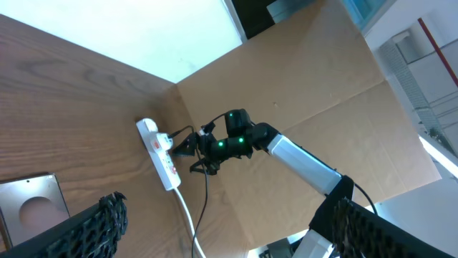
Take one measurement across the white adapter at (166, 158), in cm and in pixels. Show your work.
Actual size ≈ 20.2 cm
Edges: (147, 118), (178, 184)
Size in the image = √((178 - 147)² + (184 - 118)²) = 73 px
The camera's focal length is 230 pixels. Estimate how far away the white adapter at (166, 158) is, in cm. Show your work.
Depth = focal length × actual size / size in the image = 230 × 20.2 / 73 = 63.6 cm
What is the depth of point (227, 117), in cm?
65.5
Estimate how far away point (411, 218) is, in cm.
279.1
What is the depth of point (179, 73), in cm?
100.4
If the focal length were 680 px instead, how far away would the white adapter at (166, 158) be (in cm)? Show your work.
Depth = focal length × actual size / size in the image = 680 × 20.2 / 73 = 188.2 cm
